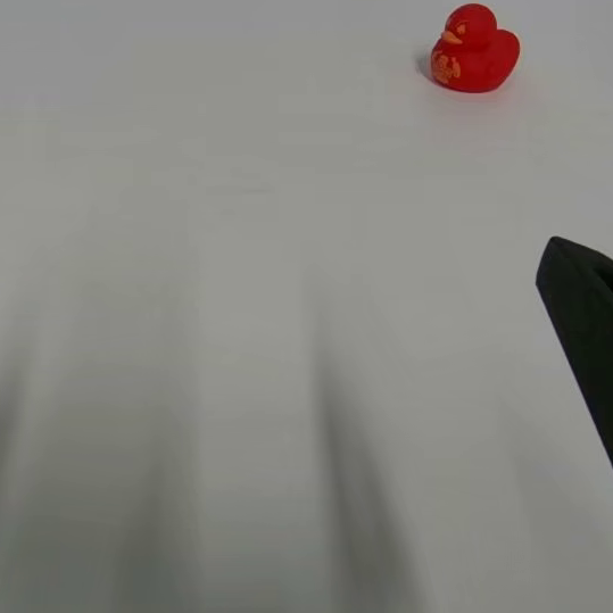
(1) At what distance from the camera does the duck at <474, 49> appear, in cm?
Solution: 39.0 centimeters
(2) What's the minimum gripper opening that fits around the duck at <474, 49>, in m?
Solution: 0.044 meters
